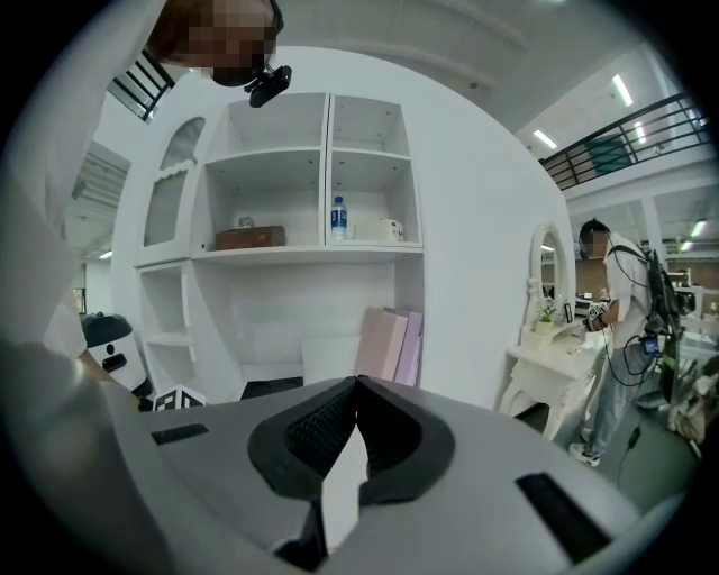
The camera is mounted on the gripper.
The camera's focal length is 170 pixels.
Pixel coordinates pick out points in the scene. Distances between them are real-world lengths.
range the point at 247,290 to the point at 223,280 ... 116 mm
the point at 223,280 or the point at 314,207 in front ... The point at 223,280
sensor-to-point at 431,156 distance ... 681 mm
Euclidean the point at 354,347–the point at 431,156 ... 983 mm
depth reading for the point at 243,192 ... 562 mm
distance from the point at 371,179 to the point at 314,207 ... 252 mm
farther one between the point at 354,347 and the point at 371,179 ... The point at 354,347
